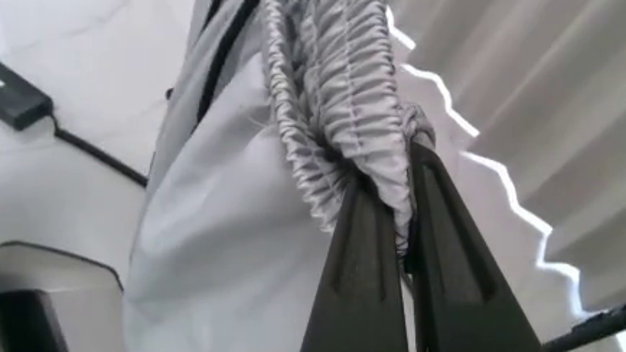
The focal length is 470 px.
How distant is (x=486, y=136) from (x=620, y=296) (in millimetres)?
607

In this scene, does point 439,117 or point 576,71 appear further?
point 439,117

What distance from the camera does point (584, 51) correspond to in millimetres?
1180

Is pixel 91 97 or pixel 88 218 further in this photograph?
pixel 91 97

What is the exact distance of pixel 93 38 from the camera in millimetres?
1359

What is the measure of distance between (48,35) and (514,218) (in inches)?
57.38

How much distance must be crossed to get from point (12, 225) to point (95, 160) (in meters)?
0.222

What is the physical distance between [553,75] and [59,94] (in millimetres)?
1320

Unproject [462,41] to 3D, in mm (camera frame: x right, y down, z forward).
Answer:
(517, -465, 1555)

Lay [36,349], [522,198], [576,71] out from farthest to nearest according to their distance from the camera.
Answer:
[522,198]
[576,71]
[36,349]

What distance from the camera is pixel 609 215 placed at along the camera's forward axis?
1.184 meters

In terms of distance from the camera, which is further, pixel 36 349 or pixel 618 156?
pixel 618 156

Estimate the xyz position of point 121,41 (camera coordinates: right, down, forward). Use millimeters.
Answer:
(-548, -391, 1390)

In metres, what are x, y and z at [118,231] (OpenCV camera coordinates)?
(-0.420, 0.121, 1.058)

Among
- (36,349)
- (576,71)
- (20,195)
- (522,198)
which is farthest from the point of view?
(522,198)

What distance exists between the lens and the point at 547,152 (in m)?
1.344

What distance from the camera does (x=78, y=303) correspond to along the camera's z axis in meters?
0.725

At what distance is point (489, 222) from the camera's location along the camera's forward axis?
54.60 inches

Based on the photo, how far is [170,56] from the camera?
1.412 metres

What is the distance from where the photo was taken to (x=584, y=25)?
1.162 m

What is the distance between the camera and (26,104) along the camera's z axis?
3.684ft

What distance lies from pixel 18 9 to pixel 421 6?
1.260 meters

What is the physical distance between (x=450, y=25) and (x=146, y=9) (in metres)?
0.992
